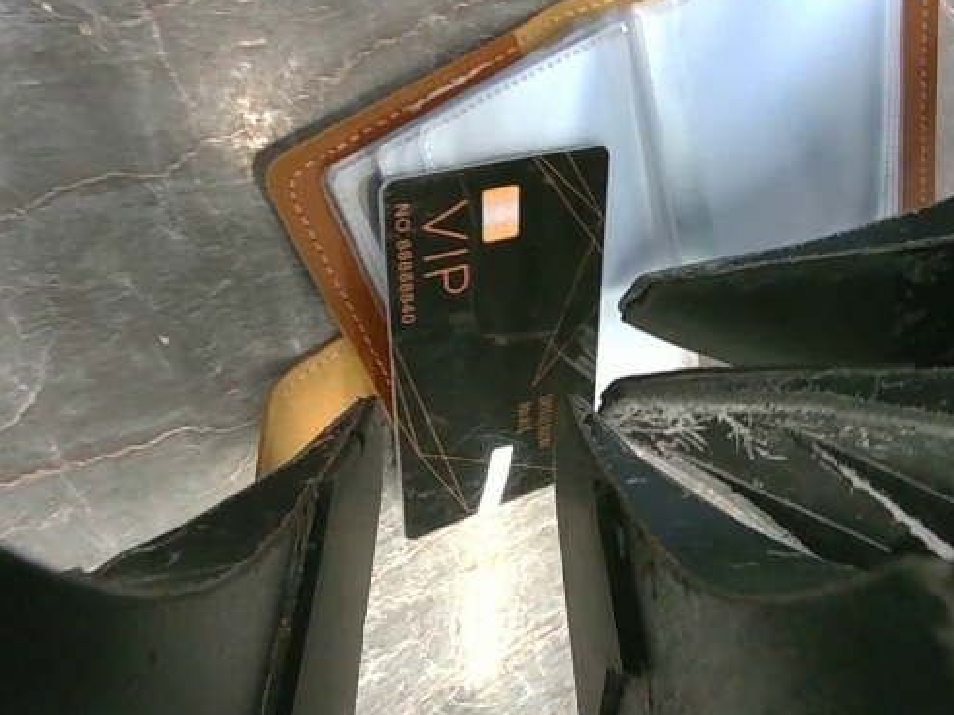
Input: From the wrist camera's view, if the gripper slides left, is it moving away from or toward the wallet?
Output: away from
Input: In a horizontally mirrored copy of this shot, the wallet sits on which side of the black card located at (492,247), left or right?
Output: left
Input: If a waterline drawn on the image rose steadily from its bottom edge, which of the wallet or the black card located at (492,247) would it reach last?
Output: the wallet
